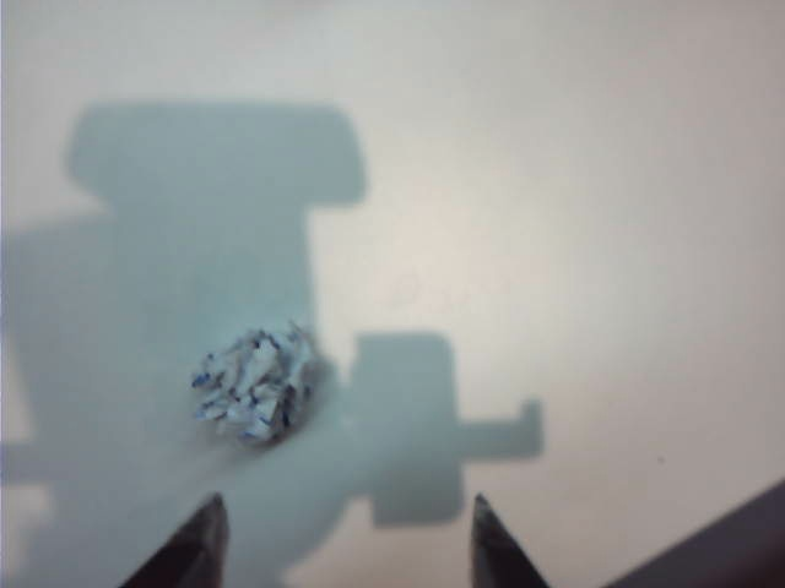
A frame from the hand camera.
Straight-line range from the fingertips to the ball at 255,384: 0.070 meters.
